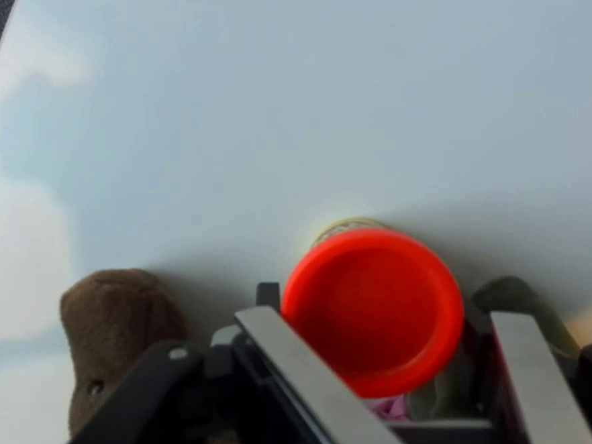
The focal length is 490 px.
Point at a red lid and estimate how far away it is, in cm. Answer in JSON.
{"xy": [374, 308], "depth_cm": 14.5}
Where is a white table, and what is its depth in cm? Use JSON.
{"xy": [307, 100], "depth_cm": 18.1}
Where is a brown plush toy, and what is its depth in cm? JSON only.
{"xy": [119, 329], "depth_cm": 16.3}
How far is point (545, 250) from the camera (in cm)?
18.7
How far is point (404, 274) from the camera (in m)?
0.139
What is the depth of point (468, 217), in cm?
18.7
